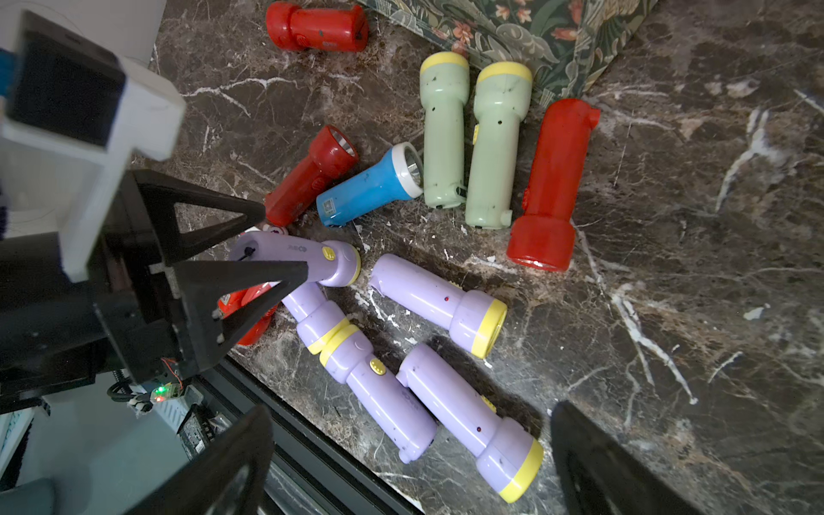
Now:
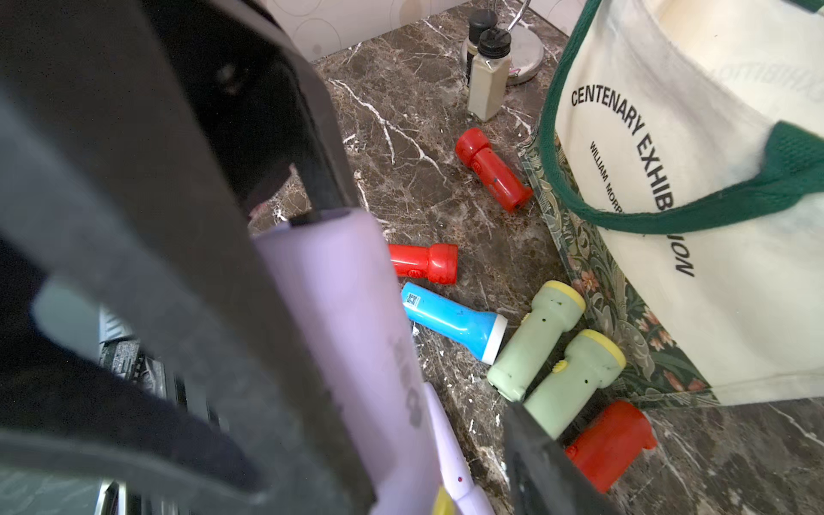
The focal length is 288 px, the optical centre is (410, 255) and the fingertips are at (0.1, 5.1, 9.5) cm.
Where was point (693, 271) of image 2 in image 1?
out of view
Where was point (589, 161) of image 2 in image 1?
out of view
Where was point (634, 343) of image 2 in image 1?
[517, 40]
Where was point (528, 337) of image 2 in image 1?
[434, 137]
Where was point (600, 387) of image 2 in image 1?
[520, 115]
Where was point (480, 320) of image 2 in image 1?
[384, 166]
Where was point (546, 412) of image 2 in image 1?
[484, 181]
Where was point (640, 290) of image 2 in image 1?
out of view
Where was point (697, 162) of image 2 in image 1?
out of view
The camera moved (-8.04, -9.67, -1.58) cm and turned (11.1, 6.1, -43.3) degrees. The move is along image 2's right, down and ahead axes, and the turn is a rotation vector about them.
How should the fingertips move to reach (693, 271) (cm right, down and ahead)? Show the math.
Same point in image 1: out of view, so can't triangulate
Depth ≈ 18.7 cm
Right of the camera = (x - centre x) * depth / focal length = (693 - 410) * 18.7 / 288 = 18.4 cm
Down from the camera = (y - centre y) * depth / focal length = (271 - 255) * 18.7 / 288 = 1.0 cm
Offset = (right, down, depth) - fingertips = (18.4, 1.0, 18.7) - (0.1, 5.1, 9.5) = (18.3, -4.1, 9.2) cm
Between the fingers? no
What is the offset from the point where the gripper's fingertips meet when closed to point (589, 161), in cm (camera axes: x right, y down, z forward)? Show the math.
Same point in image 1: out of view, so can't triangulate
Depth ≈ 26.4 cm
Right of the camera ≈ 16.4 cm
Down from the camera ≈ -8.0 cm
Offset = (right, down, depth) - fingertips = (16.4, -8.0, 26.4) - (0.1, 5.1, 9.5) = (16.3, -13.1, 16.9) cm
Between the fingers? no
